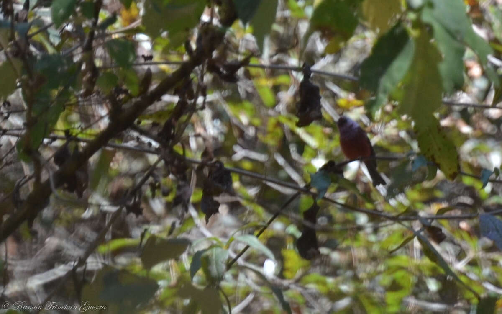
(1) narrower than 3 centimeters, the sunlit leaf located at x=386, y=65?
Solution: No.
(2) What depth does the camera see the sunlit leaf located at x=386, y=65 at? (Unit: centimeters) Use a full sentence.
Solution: The sunlit leaf located at x=386, y=65 sits 92.4 centimeters from the camera.
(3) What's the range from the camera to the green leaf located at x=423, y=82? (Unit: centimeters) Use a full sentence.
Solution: The z-distance from the camera to the green leaf located at x=423, y=82 is 91.1 centimeters.
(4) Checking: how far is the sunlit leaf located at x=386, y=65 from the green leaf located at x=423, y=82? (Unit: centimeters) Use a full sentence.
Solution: Measured point to point, the sunlit leaf located at x=386, y=65 and the green leaf located at x=423, y=82 are 4.7 centimeters apart.
